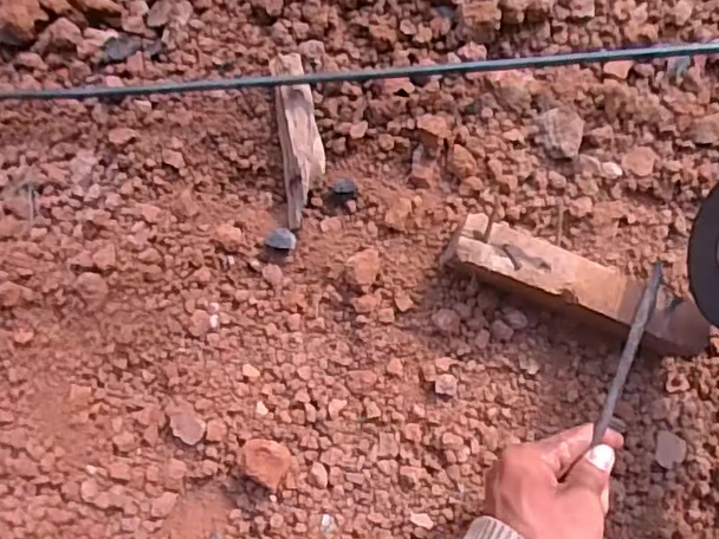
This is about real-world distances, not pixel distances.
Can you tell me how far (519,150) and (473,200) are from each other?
0.05m

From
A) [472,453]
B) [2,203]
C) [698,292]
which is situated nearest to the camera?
[698,292]

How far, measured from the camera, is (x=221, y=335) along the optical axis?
1.795 feet

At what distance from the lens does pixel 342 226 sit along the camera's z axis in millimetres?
553

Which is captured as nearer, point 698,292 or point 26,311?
point 698,292

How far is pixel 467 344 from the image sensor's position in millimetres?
527

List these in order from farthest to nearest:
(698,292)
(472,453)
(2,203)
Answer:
(2,203), (472,453), (698,292)

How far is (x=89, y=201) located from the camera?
0.57 m

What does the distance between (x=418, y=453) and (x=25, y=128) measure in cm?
41.3

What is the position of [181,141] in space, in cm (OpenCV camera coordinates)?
(-14.3, -10.3, 56.0)

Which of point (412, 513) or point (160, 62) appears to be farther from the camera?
point (160, 62)

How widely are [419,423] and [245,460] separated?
134 mm

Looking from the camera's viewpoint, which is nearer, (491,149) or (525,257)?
(525,257)

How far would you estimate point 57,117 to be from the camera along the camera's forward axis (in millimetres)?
576

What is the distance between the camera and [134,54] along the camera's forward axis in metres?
0.57

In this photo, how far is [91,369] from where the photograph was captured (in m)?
0.56

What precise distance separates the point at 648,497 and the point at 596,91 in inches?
12.22

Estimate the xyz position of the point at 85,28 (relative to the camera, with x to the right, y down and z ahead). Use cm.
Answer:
(-22.2, -19.5, 57.0)

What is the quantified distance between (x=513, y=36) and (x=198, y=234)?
0.970 ft

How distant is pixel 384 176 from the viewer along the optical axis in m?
0.55

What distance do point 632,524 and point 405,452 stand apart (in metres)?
0.18

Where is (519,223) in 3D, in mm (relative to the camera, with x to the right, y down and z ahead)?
(123, -35, 531)

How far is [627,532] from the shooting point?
0.50 meters
